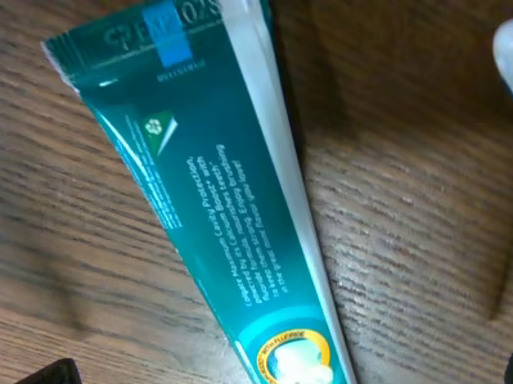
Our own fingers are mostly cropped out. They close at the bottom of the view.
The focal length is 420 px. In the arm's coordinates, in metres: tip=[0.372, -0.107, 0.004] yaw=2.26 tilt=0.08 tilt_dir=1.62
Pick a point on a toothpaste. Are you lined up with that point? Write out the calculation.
Toothpaste: pixel (166, 64)
Going straight down, the gripper lands at: (280, 382)
Gap right in the picture ≈ -0.018 m
Gap up in the picture ≈ 0.066 m
Picture right, in the arm's axes = (cos(yaw), sin(yaw)) = (cos(2.26), sin(2.26)) = (-0.636, 0.772)
Picture up, in the arm's axes = (-sin(yaw), cos(yaw)) = (-0.772, -0.636)
Move = gap right × picture right + gap up × picture up = -0.018 × (-0.636, 0.772) + 0.066 × (-0.772, -0.636) = (-0.040, -0.056) m
Target = tip + move = (0.372, -0.107) + (-0.040, -0.056) = (0.332, -0.163) m
Distance to move = √((-0.040)² + (-0.056)²) = 0.069 m
Lined up (within 0.02 m)? 0.069 ≥ 0.02, so no
